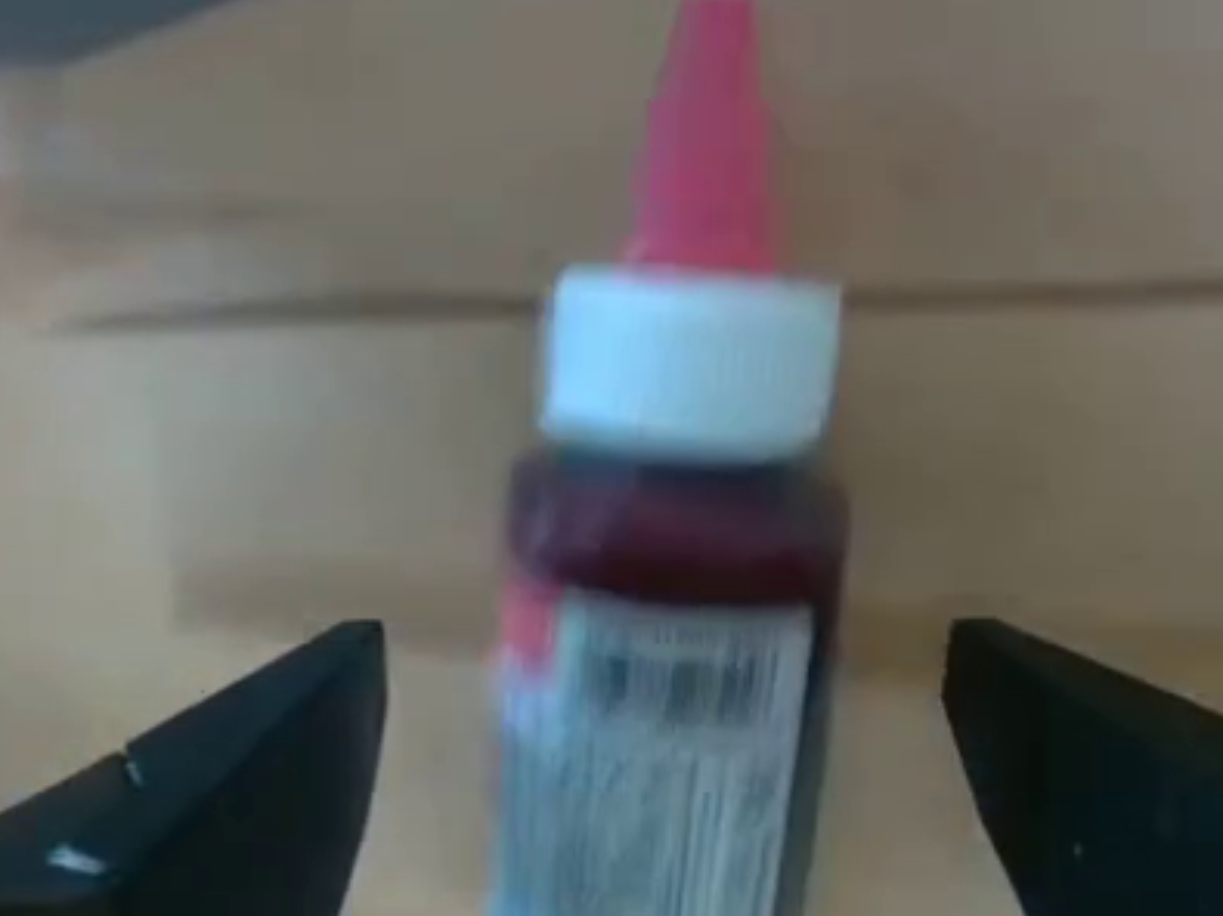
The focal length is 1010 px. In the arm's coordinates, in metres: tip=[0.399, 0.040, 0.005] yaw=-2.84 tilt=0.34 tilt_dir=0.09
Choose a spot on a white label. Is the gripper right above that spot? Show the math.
White label: at (651, 710)
Where the gripper would land: (693, 677)
Offset right in the picture ≈ 0.001 m
Offset up in the picture ≈ 0.005 m (measured parallel to the ground, though from here the point appears below the landing spot)
Picture right, in the arm's axes = (cos(yaw), sin(yaw)) = (cos(-2.84), sin(-2.84)) = (-0.955, -0.297)
Picture up, in the arm's axes = (-sin(yaw), cos(yaw)) = (0.297, -0.955)
Move = offset right * picture right + offset up * picture up = 0.001 * (-0.955, -0.297) + 0.005 * (0.297, -0.955) = (0.001, -0.005) m
Goal = tip + move = (0.399, 0.040) + (0.001, -0.005) = (0.400, 0.035) m
Length of the move = sqrt(0.001^2 + (-0.005)^2) = 0.005 m
Lined up (within 0.02 m)? 0.005 < 0.02, so yes
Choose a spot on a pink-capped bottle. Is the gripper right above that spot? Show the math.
Pink-capped bottle: at (679, 521)
Where the gripper would land: (693, 677)
Offset right in the picture ≈ 0.003 m
Offset up in the picture ≈ 0.022 m
Picture right, in the arm's axes = (cos(yaw), sin(yaw)) = (cos(-2.84), sin(-2.84)) = (-0.955, -0.297)
Picture up, in the arm's axes = (-sin(yaw), cos(yaw)) = (0.297, -0.955)
Move = offset right * picture right + offset up * picture up = 0.003 * (-0.955, -0.297) + 0.022 * (0.297, -0.955) = (0.004, -0.022) m
Goal = tip + move = (0.399, 0.040) + (0.004, -0.022) = (0.403, 0.018) m
Length of the move = sqrt(0.004^2 + (-0.022)^2) = 0.022 m
Lined up (within 0.02 m)? 0.022 >= 0.02, so no
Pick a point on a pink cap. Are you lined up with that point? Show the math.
Pink cap: at (707, 119)
Where the gripper would land: (693, 677)
Offset right in the picture ≈ -0.002 m
Offset up in the picture ≈ 0.057 m
Picture right, in the arm's axes = (cos(yaw), sin(yaw)) = (cos(-2.84), sin(-2.84)) = (-0.955, -0.297)
Picture up, in the arm's axes = (-sin(yaw), cos(yaw)) = (0.297, -0.955)
Move = offset right * picture right + offset up * picture up = -0.002 * (-0.955, -0.297) + 0.057 * (0.297, -0.955) = (0.019, -0.054) m
Goal = tip + move = (0.399, 0.040) + (0.019, -0.054) = (0.418, -0.014) m
Length of the move = sqrt(0.019^2 + (-0.054)^2) = 0.057 m
Lined up (within 0.02 m)? 0.057 >= 0.02, so no
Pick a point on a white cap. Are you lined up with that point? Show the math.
White cap: at (695, 354)
Where the gripper would land: (693, 677)
Offset right in the picture ≈ 0.003 m
Offset up in the picture ≈ 0.037 m
Picture right, in the arm's axes = (cos(yaw), sin(yaw)) = (cos(-2.84), sin(-2.84)) = (-0.955, -0.297)
Picture up, in the arm's axes = (-sin(yaw), cos(yaw)) = (0.297, -0.955)
Move = offset right * picture right + offset up * picture up = 0.003 * (-0.955, -0.297) + 0.037 * (0.297, -0.955) = (0.008, -0.036) m
Goal = tip + move = (0.399, 0.040) + (0.008, -0.036) = (0.407, 0.004) m
Length of the move = sqrt(0.008^2 + (-0.036)^2) = 0.037 m
Lined up (within 0.02 m)? 0.037 >= 0.02, so no
